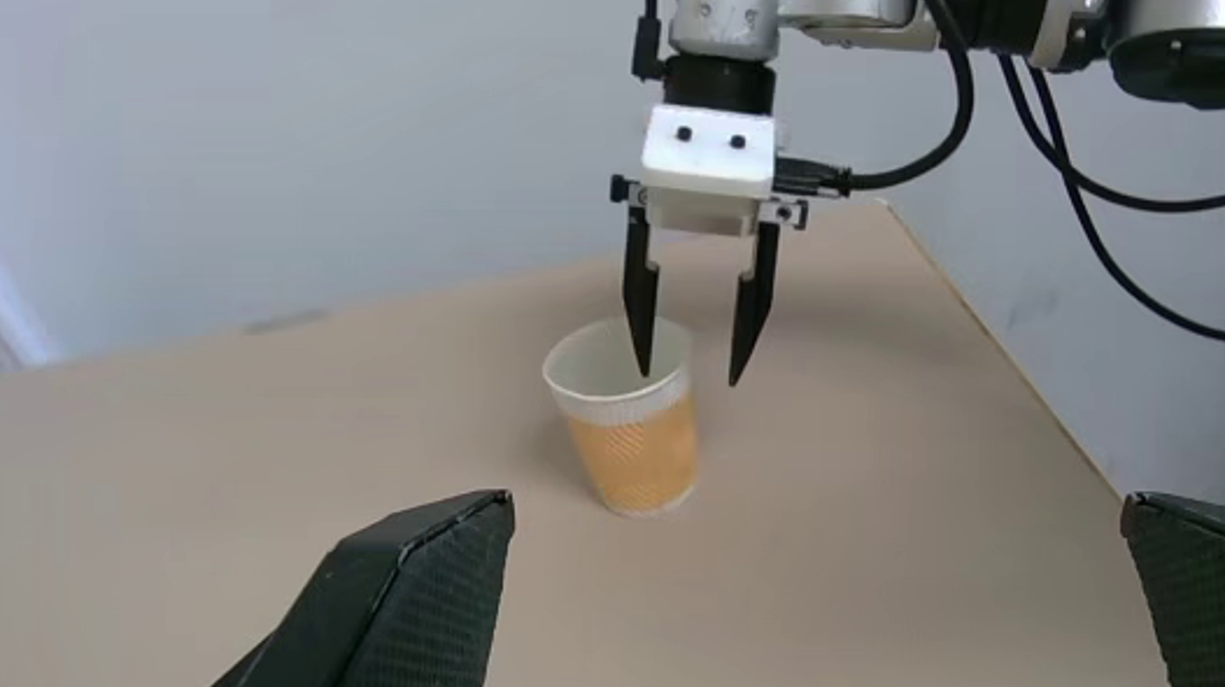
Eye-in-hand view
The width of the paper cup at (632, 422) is 0.058 m.
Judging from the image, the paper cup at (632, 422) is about 0.098 m long.
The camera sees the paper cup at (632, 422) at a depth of 0.419 m.
